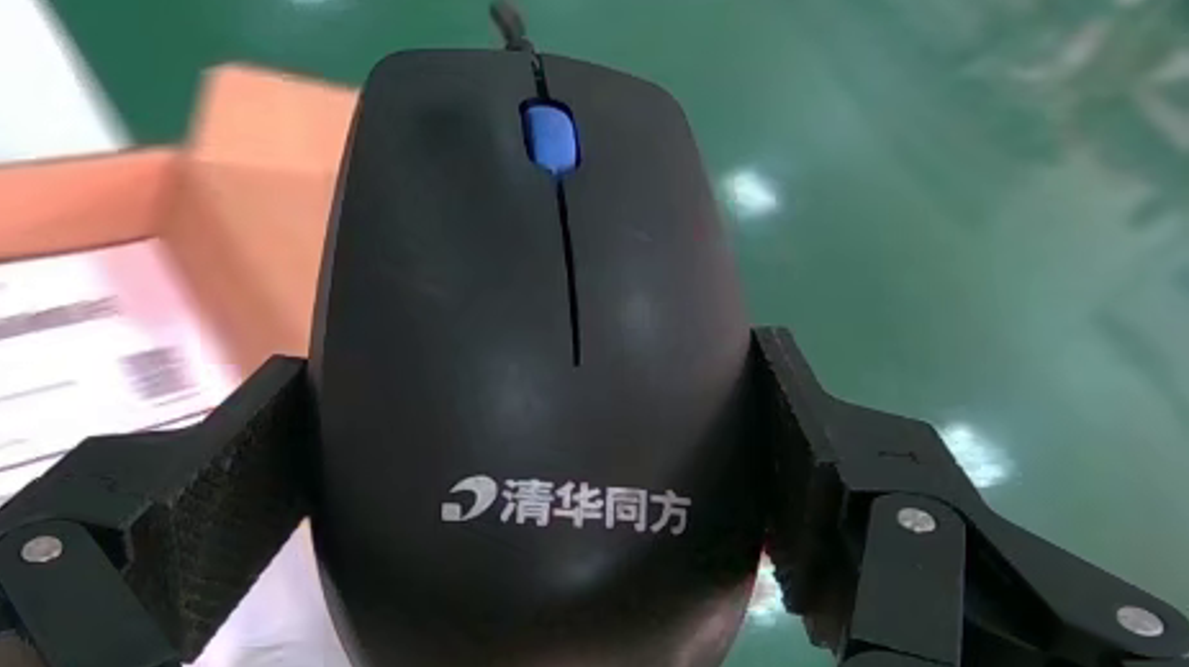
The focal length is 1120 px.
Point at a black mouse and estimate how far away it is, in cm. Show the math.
Position in the image: (548, 350)
Edges: (318, 409), (754, 395)
Size in pixels = sqrt((754 - 318)^2 + (409 - 395)^2) = 436 px
Actual size: about 5.5 cm
Depth = focal length * actual size / size in pixels = 1120 * 5.5 / 436 = 14.1 cm
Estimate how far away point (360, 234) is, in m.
0.141
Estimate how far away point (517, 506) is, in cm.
12.4
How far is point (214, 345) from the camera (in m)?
0.454
